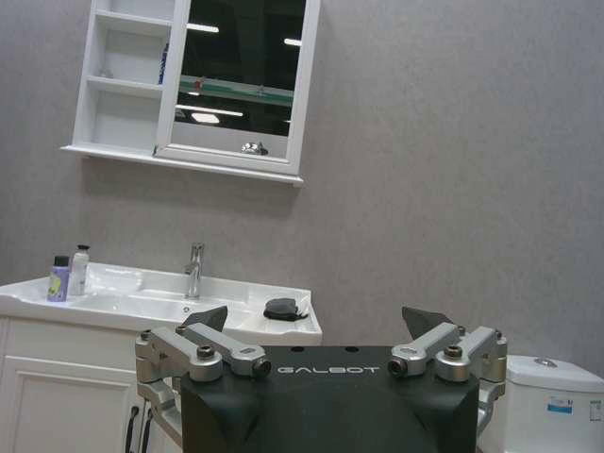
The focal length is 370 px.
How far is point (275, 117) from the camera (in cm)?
124.7
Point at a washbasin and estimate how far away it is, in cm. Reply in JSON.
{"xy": [125, 297], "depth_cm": 111.9}
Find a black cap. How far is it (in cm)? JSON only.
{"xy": [61, 261], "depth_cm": 96.4}
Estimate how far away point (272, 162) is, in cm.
121.3
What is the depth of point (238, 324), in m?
1.064
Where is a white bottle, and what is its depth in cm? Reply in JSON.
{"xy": [80, 260], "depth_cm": 105.0}
